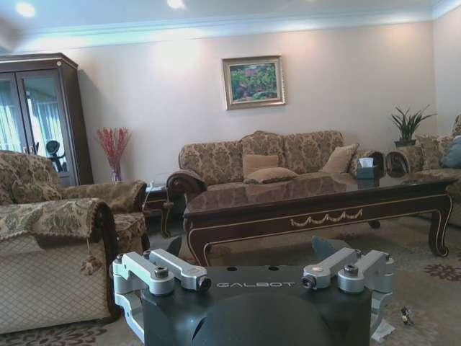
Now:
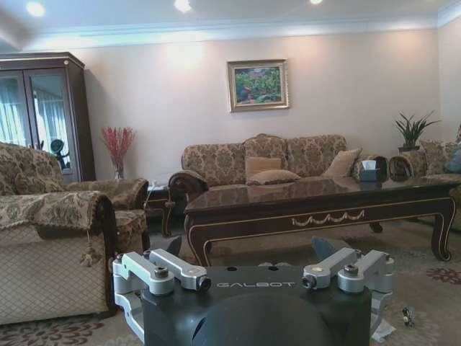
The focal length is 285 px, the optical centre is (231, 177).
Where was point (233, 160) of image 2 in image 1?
[231, 158]
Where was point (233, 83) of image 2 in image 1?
[229, 81]
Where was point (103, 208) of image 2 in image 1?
[102, 215]
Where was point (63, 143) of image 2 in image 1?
[58, 144]
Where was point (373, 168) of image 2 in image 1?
[370, 165]
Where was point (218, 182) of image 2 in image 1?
[216, 180]
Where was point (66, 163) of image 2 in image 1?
[62, 164]
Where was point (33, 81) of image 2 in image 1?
[26, 83]
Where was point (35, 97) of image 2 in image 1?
[29, 98]
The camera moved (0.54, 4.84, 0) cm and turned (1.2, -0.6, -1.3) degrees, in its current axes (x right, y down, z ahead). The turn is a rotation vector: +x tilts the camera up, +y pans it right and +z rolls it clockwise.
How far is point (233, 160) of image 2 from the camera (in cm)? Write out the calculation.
Match in image 1: (231, 158)
Lens distortion: small
Without the rotation = (231, 158) rotated by (-1.2, 0.6, 1.3) degrees = (234, 164)
Parallax in y = 164 - 160 = 4 px, too small to triangulate
Estimated depth ≈ 349.2 cm
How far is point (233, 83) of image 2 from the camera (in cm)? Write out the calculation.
Match in image 1: (229, 81)
Lens distortion: small
Without the rotation = (229, 81) rotated by (-1.2, 0.6, 1.3) degrees = (234, 88)
Parallax in y = 88 - 83 = 5 px, too small to triangulate
Estimated depth ≈ 375.5 cm
